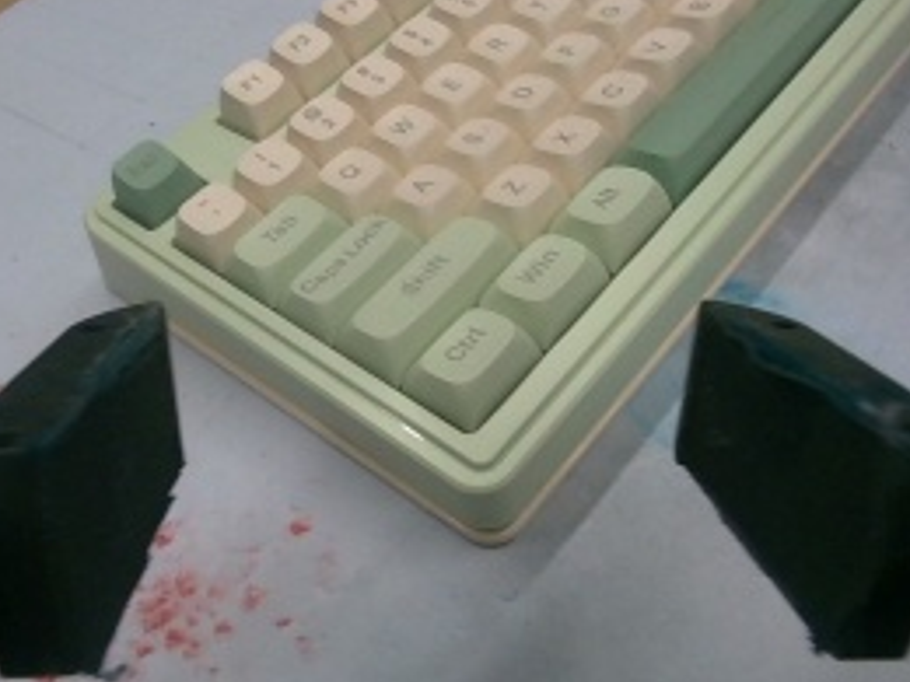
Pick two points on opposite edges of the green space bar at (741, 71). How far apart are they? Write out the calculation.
Physical size ≈ 1.8 cm
Edge pixels: (716, 48), (771, 98)
Apparent size = √((771 − 716)² + (98 − 48)²) = 74 px
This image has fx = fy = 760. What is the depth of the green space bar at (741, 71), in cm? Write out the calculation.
Depth = focal length × physical size / apparent size = 760 × 1.8 / 74 = 18.5 cm
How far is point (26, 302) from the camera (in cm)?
23.5
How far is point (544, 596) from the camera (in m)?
0.143
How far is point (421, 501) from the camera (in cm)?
15.6
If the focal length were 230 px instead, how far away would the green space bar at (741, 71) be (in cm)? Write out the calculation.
Depth = focal length × physical size / apparent size = 230 × 1.8 / 74 = 5.6 cm
